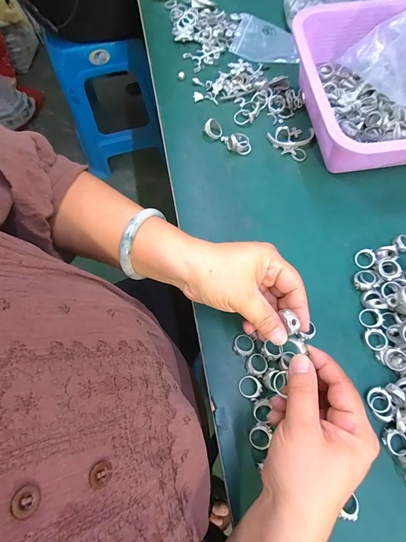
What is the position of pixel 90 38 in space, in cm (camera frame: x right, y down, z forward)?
(-29.9, -61.7, 76.5)

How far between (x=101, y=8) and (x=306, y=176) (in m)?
0.727

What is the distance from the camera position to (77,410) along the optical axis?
16.1 cm

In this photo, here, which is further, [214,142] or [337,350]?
[214,142]

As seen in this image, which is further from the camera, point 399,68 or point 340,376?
point 399,68

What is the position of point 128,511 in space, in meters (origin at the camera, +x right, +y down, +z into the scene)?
(-0.042, 0.134, 0.161)

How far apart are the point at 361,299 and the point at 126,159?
1045mm

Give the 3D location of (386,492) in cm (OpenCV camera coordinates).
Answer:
(17.4, 21.1, 27.4)

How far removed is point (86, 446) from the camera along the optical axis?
0.518 feet

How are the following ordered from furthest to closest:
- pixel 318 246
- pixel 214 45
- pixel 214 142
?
pixel 214 45, pixel 214 142, pixel 318 246

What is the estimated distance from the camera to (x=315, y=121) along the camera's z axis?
0.382 metres

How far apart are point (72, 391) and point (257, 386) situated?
18.8 centimetres

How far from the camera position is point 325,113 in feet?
1.016

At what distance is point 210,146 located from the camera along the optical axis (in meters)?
0.392

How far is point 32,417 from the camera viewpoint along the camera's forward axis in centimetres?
14.6

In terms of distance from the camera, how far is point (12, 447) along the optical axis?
138 millimetres

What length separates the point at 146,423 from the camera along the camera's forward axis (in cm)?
19.1

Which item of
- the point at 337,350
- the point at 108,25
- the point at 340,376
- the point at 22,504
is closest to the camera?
the point at 22,504

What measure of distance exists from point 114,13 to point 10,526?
97.7 cm

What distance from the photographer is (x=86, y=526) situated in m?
0.145

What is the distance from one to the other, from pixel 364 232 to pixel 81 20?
0.842m

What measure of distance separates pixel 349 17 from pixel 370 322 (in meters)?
0.379

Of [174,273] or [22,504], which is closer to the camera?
[22,504]
